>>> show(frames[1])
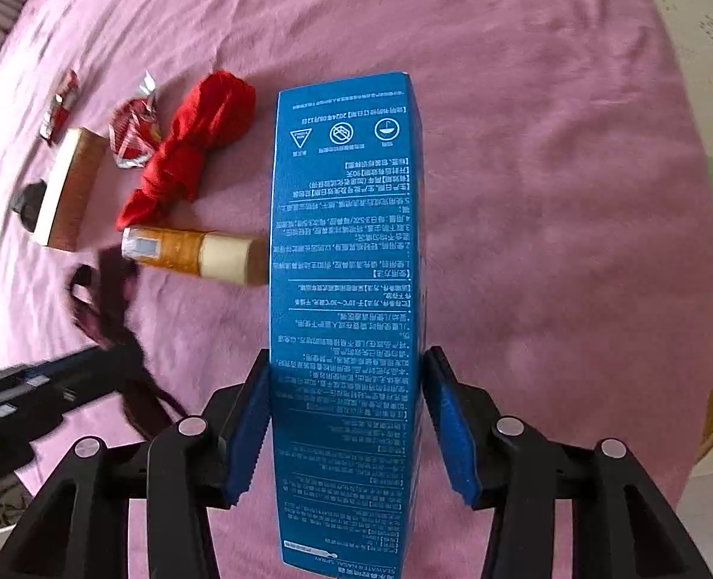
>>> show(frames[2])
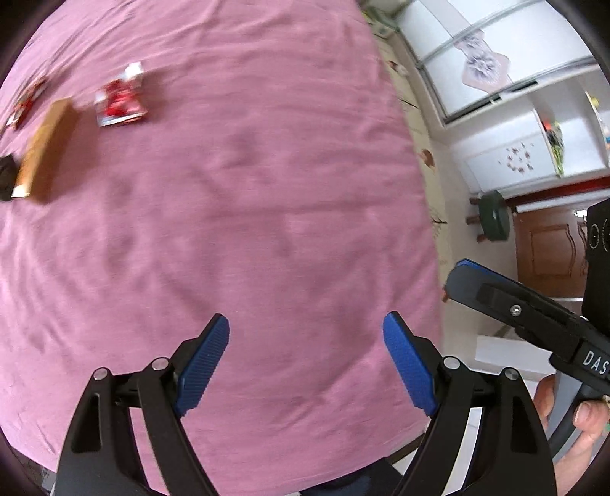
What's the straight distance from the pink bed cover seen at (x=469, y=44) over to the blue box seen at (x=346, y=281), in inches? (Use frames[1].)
7.5
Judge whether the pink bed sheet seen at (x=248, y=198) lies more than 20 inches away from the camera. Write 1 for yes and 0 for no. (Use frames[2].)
0
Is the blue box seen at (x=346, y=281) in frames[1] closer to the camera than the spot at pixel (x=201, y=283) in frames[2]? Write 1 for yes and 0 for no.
1
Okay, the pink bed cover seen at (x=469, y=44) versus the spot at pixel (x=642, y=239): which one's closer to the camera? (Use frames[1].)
spot at pixel (x=642, y=239)
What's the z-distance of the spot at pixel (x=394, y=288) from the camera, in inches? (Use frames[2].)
11.1
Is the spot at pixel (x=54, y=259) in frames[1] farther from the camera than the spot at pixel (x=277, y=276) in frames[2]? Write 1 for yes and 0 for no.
1
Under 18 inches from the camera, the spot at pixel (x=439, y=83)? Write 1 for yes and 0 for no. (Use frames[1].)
1
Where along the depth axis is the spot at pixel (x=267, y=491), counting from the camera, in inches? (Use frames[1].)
8.2
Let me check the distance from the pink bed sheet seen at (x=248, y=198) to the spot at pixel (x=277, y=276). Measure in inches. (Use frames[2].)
3.1
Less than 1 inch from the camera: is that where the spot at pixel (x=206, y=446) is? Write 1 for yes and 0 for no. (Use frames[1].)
0
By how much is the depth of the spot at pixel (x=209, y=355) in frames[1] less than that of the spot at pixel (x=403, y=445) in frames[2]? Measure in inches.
1.3
